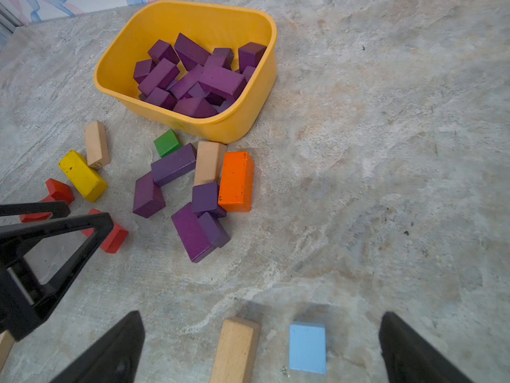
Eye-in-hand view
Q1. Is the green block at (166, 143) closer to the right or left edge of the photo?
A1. left

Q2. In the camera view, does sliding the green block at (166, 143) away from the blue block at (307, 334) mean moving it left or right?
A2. left

